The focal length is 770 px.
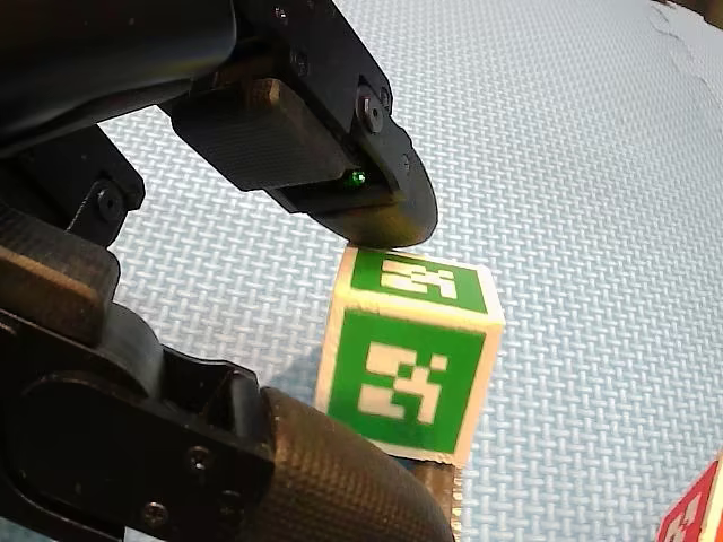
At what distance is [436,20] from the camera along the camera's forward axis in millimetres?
390

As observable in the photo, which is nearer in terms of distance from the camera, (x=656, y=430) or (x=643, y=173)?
(x=656, y=430)

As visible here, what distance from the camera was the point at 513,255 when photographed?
0.26 m

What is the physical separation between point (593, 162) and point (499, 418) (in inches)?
6.19

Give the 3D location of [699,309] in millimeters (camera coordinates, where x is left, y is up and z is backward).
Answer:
(-152, 0, -257)

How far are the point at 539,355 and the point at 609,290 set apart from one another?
0.05 m

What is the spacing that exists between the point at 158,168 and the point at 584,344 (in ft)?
0.53

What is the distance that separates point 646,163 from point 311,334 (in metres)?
0.20

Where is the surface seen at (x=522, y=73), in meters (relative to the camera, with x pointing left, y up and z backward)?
(-0.111, 0.121, -0.362)

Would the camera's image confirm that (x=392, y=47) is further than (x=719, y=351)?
Yes

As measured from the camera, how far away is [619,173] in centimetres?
31.1

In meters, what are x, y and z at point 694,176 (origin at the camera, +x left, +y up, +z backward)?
(-0.190, 0.065, -0.321)

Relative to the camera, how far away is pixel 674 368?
23.5 centimetres

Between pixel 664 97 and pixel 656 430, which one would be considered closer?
pixel 656 430

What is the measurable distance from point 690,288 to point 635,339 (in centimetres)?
4.8

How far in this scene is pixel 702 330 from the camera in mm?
250

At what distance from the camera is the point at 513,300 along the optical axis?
0.806ft

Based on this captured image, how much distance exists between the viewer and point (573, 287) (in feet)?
0.83

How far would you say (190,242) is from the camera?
0.808 ft

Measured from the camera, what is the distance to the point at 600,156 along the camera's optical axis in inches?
12.49
